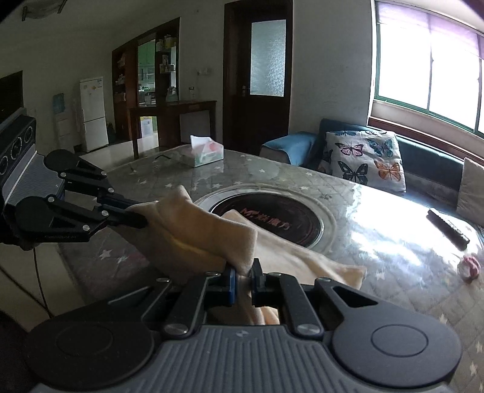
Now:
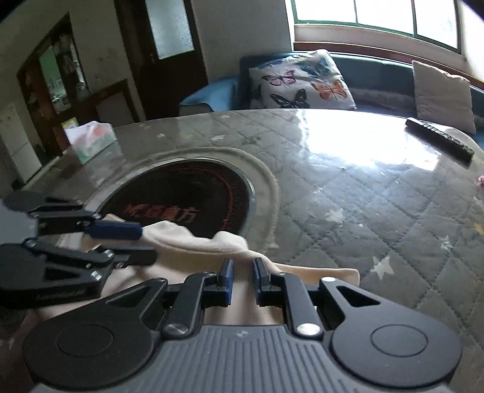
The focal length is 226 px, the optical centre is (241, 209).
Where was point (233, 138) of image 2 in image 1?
[314, 191]
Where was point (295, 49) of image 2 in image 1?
[369, 124]
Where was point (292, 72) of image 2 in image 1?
[361, 146]
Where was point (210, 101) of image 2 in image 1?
[289, 151]
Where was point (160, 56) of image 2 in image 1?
[251, 92]
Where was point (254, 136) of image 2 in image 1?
[328, 195]
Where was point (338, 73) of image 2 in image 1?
[399, 157]
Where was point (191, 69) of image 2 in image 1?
[275, 114]
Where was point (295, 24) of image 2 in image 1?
[375, 99]
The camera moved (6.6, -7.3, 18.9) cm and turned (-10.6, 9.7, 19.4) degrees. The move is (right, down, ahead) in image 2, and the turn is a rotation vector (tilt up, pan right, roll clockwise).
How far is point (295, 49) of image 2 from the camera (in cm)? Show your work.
Same point in image 1: (369, 124)
Lens distortion: too large to triangulate
Depth by eye ≈ 161.2 cm
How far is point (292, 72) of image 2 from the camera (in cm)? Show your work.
Same point in image 1: (361, 146)
Lens distortion: too large to triangulate
Depth by eye ≈ 123.7 cm
